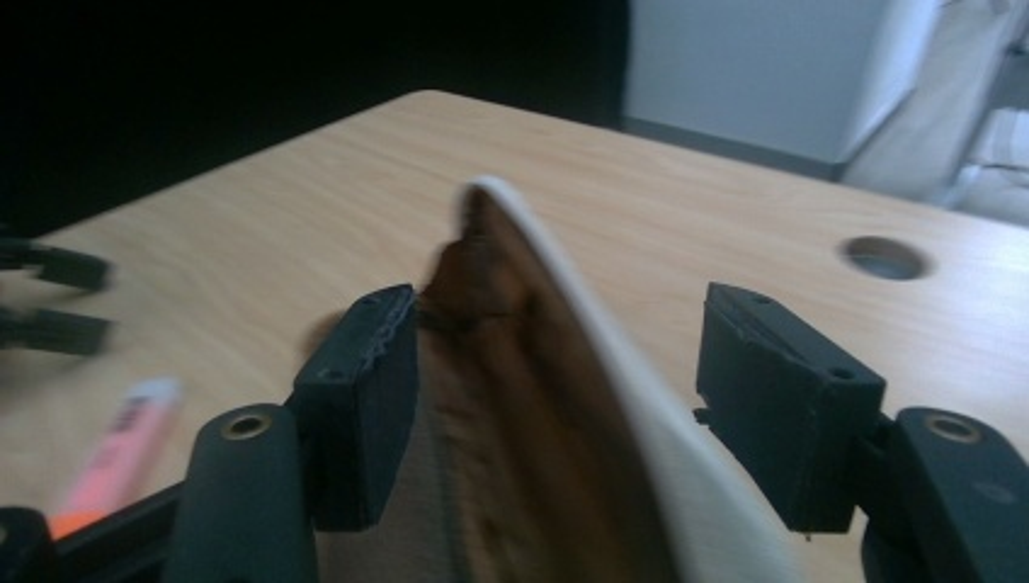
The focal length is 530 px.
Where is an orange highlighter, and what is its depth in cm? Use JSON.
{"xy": [122, 455], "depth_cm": 24.7}
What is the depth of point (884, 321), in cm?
29.3
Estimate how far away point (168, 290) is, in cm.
37.7
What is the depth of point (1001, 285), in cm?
30.7
